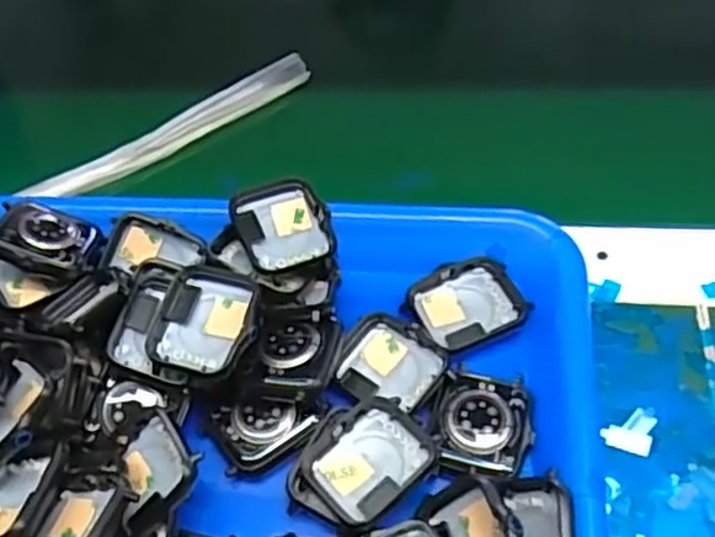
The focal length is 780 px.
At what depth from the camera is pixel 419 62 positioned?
3.782ft

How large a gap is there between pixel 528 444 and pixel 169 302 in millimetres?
147

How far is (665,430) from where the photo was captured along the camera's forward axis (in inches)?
11.98

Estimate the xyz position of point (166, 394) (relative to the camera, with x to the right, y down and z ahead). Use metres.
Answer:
(-0.075, 0.049, 0.300)

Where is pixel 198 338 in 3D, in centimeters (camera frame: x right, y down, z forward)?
(-6.1, 2.7, 29.8)

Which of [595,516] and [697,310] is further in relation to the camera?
[697,310]

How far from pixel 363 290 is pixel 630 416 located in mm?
115

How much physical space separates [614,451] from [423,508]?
77 millimetres

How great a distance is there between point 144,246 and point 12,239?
55mm

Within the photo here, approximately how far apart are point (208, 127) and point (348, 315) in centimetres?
15.8

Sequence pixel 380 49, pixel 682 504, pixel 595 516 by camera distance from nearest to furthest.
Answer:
pixel 595 516 < pixel 682 504 < pixel 380 49

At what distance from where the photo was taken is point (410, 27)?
1.136 metres

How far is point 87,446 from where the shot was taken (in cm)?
28.5

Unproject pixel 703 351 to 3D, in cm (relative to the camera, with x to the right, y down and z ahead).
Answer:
(13.9, 3.4, 32.7)

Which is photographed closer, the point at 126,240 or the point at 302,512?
the point at 302,512

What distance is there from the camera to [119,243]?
0.341 m

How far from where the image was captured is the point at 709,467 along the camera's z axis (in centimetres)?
29.7

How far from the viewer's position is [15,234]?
319mm

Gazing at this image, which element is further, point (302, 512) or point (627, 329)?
point (627, 329)

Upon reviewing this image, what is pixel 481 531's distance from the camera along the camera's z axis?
27.2 cm

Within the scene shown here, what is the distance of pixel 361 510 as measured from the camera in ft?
0.903

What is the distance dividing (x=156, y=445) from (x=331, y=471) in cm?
6.6

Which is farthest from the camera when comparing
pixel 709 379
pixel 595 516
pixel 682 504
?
pixel 709 379
